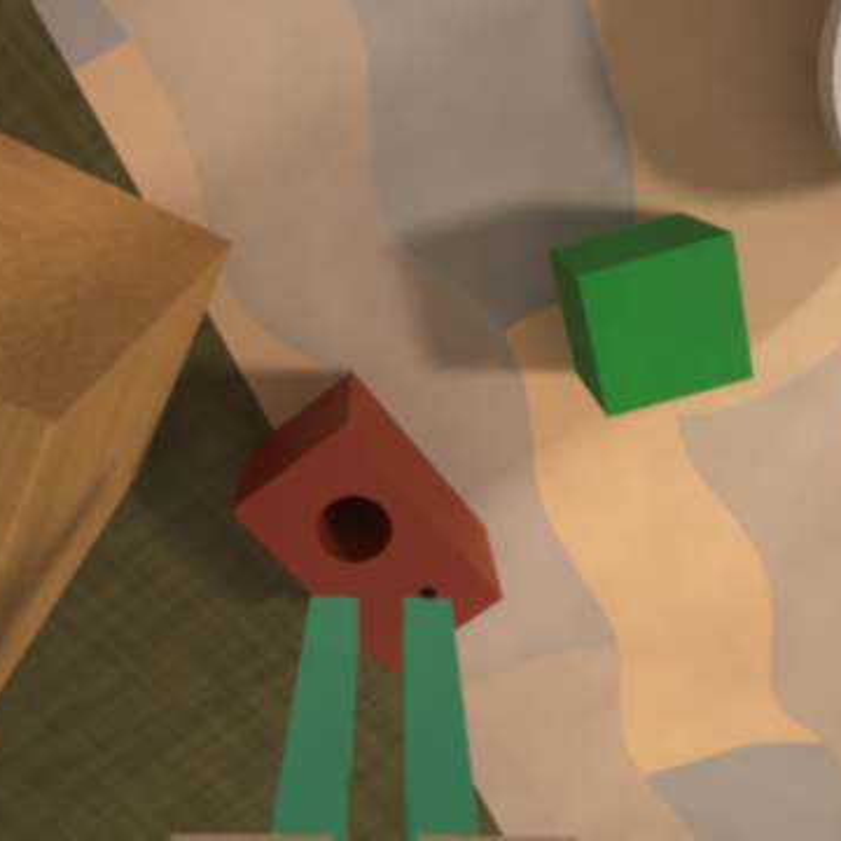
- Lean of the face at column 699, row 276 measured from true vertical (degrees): 90
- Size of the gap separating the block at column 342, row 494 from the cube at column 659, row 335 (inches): 2.2
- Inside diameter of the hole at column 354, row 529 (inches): 0.8
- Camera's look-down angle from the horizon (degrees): 69
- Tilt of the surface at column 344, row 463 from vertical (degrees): 90
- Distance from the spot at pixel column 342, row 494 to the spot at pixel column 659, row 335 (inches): 3.8
